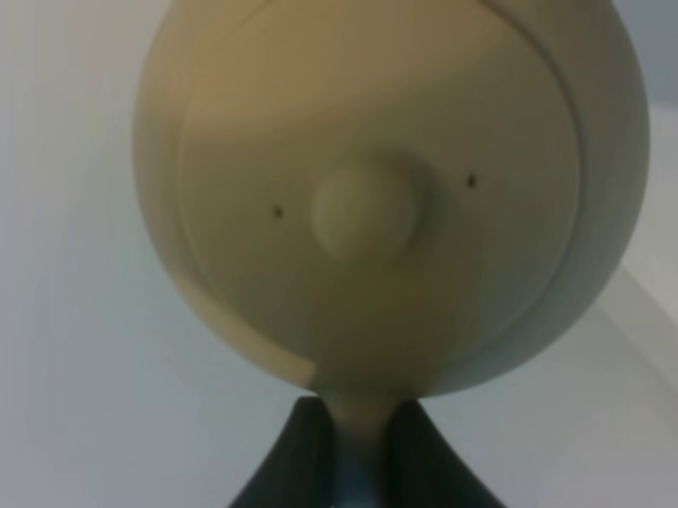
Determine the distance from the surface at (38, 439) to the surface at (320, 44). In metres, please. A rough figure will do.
Around 0.25 metres.
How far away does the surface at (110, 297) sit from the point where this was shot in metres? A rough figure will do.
About 0.26 metres from the camera.
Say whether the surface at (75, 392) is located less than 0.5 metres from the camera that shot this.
yes
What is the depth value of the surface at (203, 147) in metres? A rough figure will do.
0.10 metres or so.
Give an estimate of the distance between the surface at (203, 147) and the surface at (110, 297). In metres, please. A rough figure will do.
Somewhere around 0.18 metres.
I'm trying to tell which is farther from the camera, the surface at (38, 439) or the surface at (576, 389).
The surface at (576, 389) is farther.
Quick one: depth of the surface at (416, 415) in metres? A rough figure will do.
The depth is 0.11 metres.
